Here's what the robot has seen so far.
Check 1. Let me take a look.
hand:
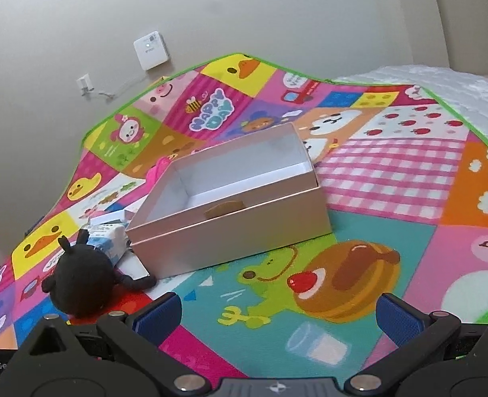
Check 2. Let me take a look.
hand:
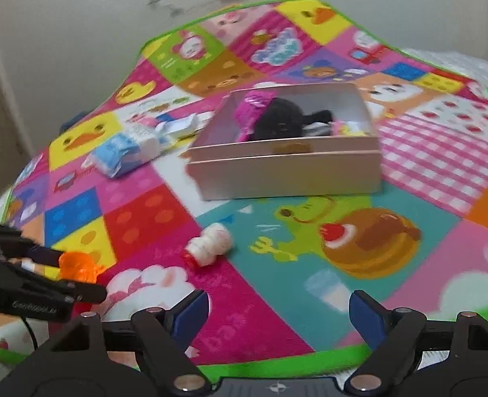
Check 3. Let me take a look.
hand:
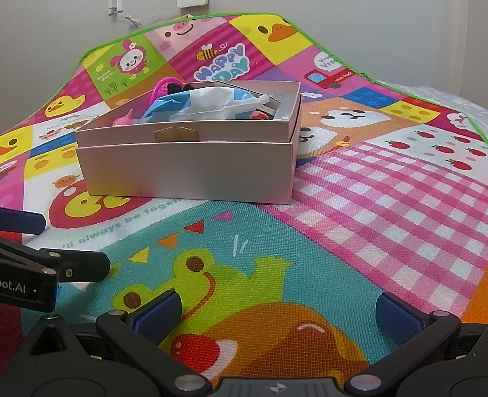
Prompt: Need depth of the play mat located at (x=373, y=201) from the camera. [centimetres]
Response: 22.4 cm

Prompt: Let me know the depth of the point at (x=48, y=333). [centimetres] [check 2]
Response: 22.0 cm

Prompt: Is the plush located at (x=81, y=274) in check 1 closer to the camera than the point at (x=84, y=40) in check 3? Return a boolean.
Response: true

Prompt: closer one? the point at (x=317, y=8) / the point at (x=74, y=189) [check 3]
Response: the point at (x=74, y=189)

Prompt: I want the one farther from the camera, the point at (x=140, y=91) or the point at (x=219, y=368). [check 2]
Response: the point at (x=140, y=91)

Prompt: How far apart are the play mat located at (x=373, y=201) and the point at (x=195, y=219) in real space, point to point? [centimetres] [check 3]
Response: 14.2 cm

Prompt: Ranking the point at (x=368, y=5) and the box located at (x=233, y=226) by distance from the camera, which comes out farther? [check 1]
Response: the point at (x=368, y=5)

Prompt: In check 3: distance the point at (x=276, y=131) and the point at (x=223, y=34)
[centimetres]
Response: 64.0 cm

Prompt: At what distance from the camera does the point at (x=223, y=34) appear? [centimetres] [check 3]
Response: 71.1 cm

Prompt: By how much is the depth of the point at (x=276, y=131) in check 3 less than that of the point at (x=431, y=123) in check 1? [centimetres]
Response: 19.8 cm

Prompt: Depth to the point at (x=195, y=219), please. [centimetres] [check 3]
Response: 22.5 cm

